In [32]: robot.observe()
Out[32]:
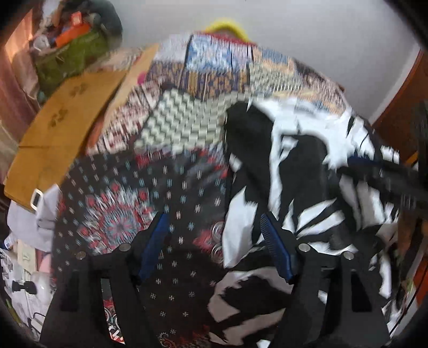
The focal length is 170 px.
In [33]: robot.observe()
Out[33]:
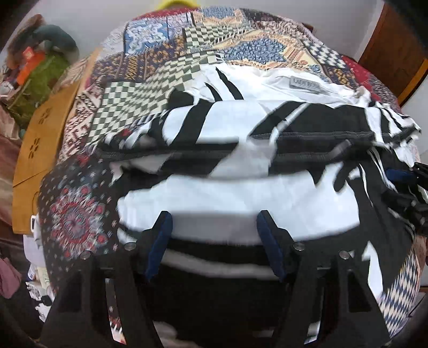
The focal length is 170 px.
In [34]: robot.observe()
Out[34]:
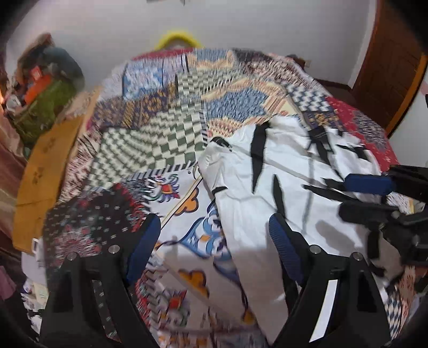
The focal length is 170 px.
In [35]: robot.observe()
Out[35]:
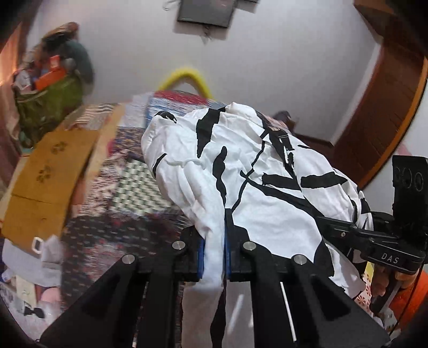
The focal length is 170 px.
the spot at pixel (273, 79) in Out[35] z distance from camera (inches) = 51.0
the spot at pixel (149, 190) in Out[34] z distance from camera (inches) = 8.3
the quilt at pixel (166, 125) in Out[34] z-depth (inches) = 11.7
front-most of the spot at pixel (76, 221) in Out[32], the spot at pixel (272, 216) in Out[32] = spot at pixel (272, 216) in Out[32]
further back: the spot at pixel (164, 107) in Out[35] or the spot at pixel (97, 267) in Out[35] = spot at pixel (164, 107) in Out[35]
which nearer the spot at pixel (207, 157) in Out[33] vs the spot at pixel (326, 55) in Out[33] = spot at pixel (207, 157) in Out[33]
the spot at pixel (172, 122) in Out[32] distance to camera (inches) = 11.8
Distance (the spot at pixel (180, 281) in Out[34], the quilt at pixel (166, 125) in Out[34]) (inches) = 10.4
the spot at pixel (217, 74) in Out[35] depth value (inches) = 48.1
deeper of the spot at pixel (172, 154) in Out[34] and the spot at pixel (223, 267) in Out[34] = spot at pixel (172, 154) in Out[34]
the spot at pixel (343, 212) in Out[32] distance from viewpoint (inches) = 6.0
